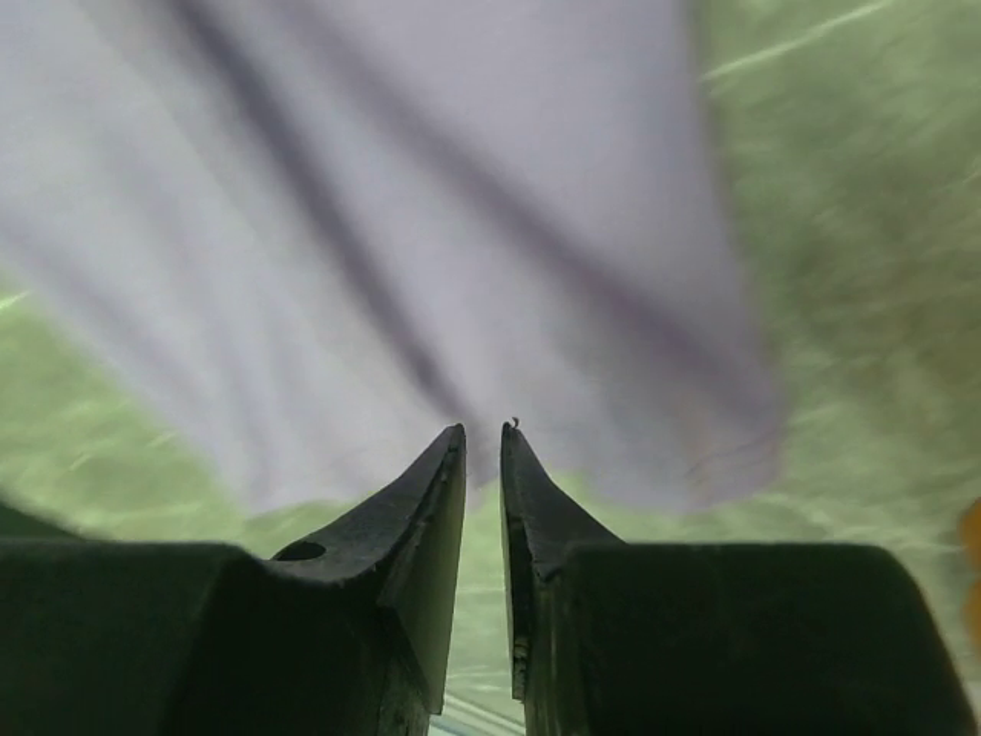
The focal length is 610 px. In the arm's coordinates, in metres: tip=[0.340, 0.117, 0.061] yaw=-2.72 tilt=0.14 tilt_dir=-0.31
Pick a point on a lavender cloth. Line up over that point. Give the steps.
Lavender cloth: at (342, 229)
Going straight down, the gripper lands at: (502, 315)
Gap right in the image ≈ -0.045 m
Gap up in the image ≈ 0.028 m
Image right, in the arm's axes = (cos(yaw), sin(yaw)) = (cos(-2.72), sin(-2.72)) = (-0.912, -0.409)
Image up, in the arm's axes = (-sin(yaw), cos(yaw)) = (0.409, -0.912)
Move = gap right · image right + gap up · image up = -0.045 · (-0.912, -0.409) + 0.028 · (0.409, -0.912) = (0.052, -0.007) m
Goal = tip + move = (0.340, 0.117) + (0.052, -0.007) = (0.392, 0.110) m
Length of the move = √(0.052² + (-0.007)²) = 0.052 m
Lined up before the move (within 0.02 m)? 0.052 ≥ 0.02, so no
